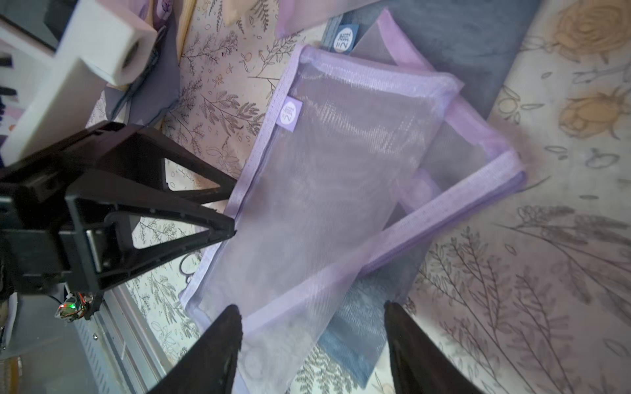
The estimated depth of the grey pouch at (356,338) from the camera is 0.14 m.
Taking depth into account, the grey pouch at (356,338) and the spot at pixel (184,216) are 0.13 m apart.
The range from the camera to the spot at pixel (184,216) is 0.13 m.
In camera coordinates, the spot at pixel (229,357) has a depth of 0.08 m.
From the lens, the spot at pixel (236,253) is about 0.19 m away.
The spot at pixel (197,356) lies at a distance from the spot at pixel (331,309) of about 0.10 m.
